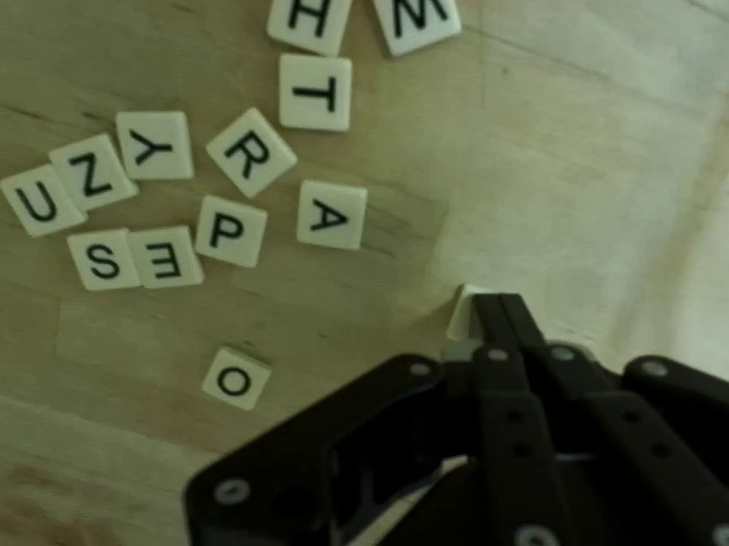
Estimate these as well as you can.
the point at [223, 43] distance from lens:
0.150 metres
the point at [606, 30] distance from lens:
0.139 metres
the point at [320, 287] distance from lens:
0.176 metres
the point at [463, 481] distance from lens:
0.088 metres
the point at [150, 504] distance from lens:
0.220 metres
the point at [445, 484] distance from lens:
0.089 metres
